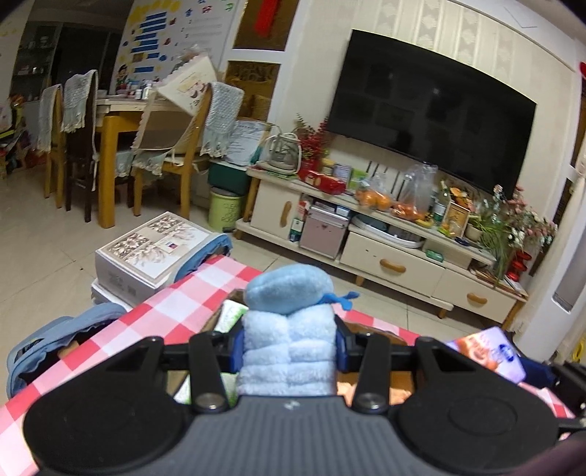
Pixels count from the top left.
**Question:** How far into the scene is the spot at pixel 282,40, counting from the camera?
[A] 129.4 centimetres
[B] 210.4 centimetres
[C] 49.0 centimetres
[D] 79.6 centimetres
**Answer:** A

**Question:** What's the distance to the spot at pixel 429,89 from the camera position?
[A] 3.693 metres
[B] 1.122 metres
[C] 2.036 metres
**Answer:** B

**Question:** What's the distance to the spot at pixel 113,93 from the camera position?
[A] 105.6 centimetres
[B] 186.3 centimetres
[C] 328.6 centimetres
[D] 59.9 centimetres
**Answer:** B

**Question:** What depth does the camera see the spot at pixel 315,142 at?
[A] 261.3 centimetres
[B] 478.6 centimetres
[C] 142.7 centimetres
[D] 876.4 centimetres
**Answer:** C

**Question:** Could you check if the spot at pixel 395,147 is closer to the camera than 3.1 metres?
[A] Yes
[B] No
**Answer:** A

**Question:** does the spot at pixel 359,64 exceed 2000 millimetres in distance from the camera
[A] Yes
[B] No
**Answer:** B

